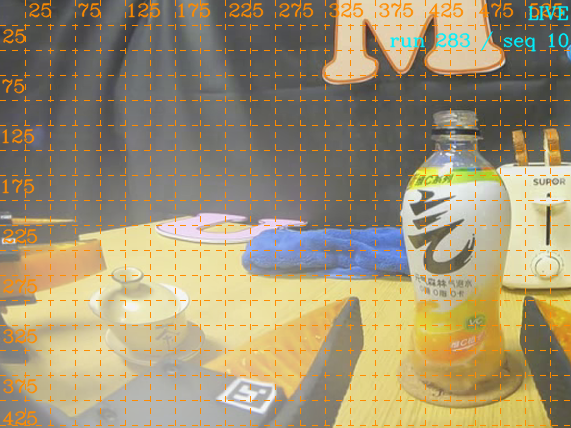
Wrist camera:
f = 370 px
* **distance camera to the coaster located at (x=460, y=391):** 211 millimetres
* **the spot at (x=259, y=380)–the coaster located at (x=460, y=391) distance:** 185 millimetres
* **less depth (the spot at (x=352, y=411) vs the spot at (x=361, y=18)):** The spot at (x=352, y=411)
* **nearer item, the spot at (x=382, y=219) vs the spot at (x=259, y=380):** The spot at (x=259, y=380)
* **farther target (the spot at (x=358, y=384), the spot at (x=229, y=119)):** The spot at (x=229, y=119)
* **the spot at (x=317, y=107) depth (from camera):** 782 millimetres
